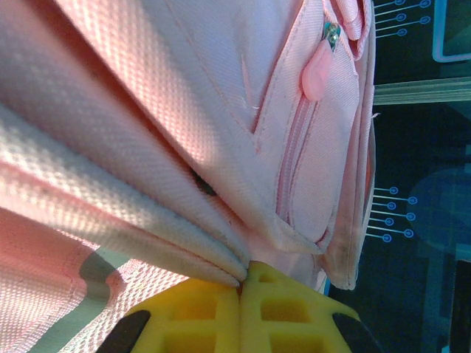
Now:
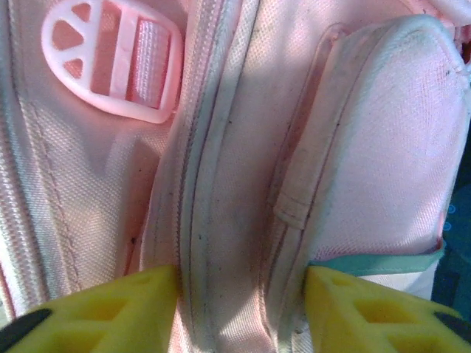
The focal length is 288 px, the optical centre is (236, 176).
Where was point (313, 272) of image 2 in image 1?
on the gripper
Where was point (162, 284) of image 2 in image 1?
on the gripper
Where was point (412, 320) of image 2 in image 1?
on the gripper
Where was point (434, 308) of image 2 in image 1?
on the gripper
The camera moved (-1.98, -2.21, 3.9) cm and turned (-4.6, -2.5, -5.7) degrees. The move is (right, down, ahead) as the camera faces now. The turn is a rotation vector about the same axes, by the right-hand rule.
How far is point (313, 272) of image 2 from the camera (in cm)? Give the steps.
In image 1: it moves with the camera, so can't triangulate
Estimated depth ≈ 8.5 cm
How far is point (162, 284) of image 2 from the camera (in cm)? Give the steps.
In image 1: it moves with the camera, so can't triangulate
Estimated depth ≈ 7.9 cm
